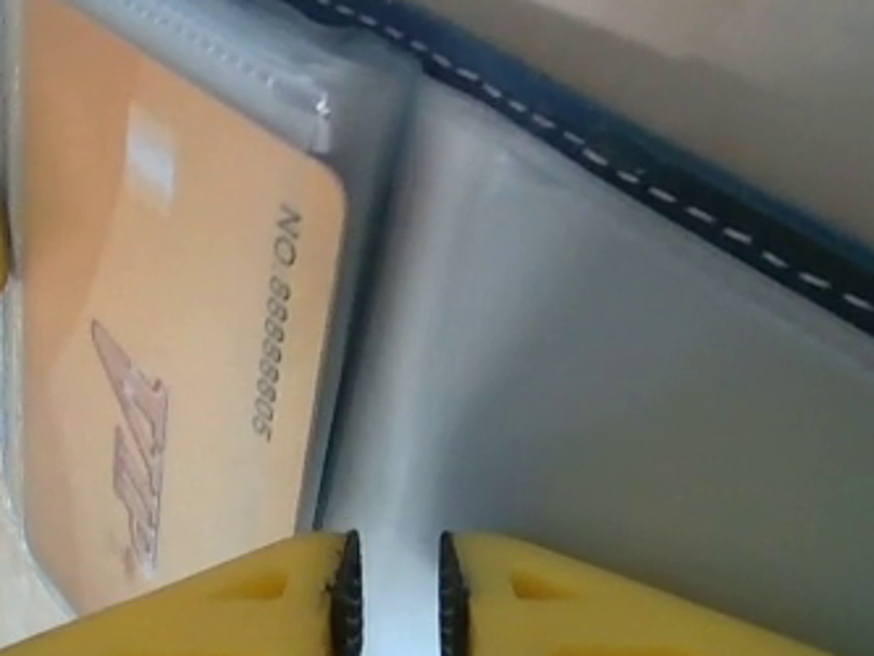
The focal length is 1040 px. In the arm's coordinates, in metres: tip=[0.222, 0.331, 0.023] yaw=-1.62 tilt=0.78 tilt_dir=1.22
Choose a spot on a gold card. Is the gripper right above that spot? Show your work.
Gold card: at (182, 232)
Spot straight below the gripper: (466, 541)
Offset right in the image ≈ -0.028 m
Offset up in the image ≈ 0.029 m
Image right, in the arm's axes = (cos(yaw), sin(yaw)) = (cos(-1.62), sin(-1.62)) = (-0.049, -0.999)
Image up, in the arm's axes = (-sin(yaw), cos(yaw)) = (0.999, -0.049)
Move = offset right × image right + offset up × image up = -0.028 × (-0.049, -0.999) + 0.029 × (0.999, -0.049) = (0.030, 0.027) m
Target = tip + move = (0.222, 0.331) + (0.030, 0.027) = (0.252, 0.358) m
Length of the move = √(0.030² + 0.027²) = 0.040 m
Lined up (within 0.02 m)? 0.040 ≥ 0.02, so no
